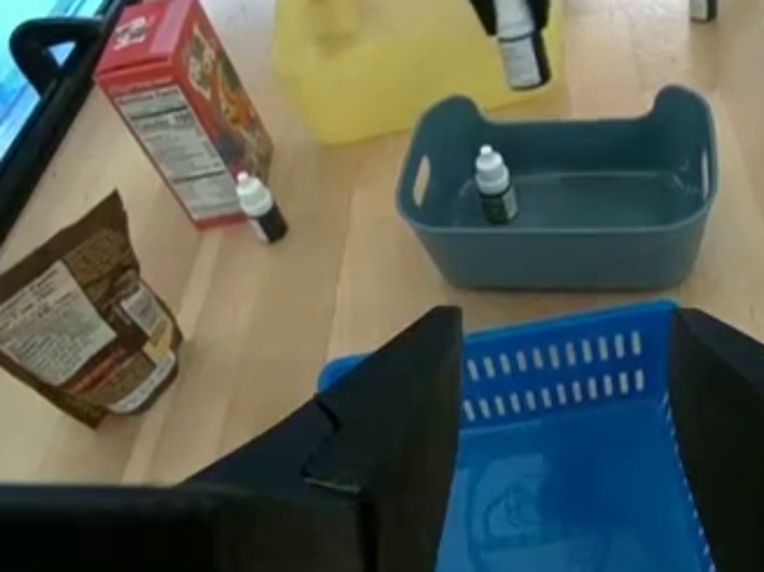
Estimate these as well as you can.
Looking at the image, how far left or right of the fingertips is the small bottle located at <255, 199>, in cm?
Roughly 14.7 centimetres to the left.
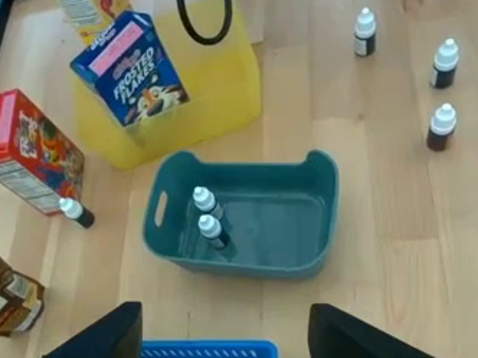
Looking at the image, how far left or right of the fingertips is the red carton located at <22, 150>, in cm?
Roughly 15.6 centimetres to the left.
